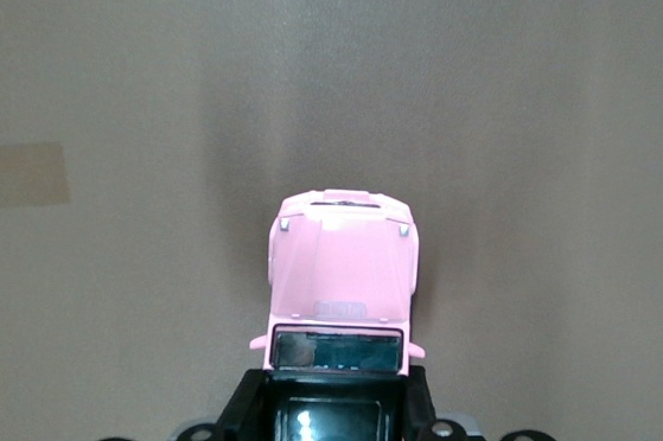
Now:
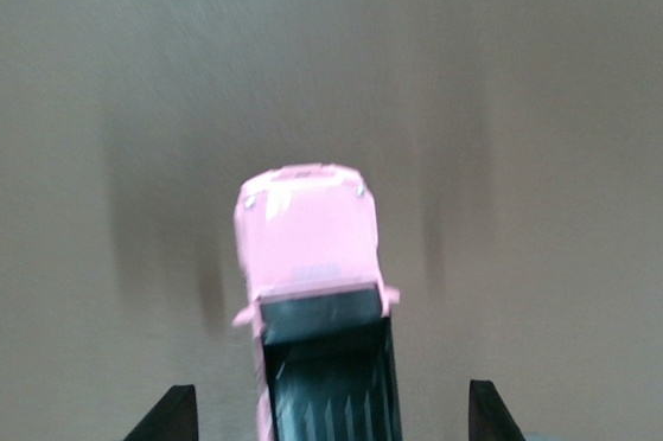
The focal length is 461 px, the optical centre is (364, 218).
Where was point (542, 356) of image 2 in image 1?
out of view
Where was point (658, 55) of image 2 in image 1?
out of view
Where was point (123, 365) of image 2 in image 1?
out of view
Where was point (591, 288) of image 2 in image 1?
out of view
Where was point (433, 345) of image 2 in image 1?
out of view
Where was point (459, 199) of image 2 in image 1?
out of view
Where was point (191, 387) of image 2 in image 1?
on the gripper
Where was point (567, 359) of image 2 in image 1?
out of view
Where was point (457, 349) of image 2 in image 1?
out of view
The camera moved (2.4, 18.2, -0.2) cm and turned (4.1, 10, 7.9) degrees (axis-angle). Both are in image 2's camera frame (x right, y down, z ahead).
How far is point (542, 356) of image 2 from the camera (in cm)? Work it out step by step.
Match in image 1: out of view, so can't triangulate
Estimated depth ≈ 21.8 cm
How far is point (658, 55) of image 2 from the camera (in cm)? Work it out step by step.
Match in image 1: out of view, so can't triangulate
Estimated depth ≈ 22.2 cm
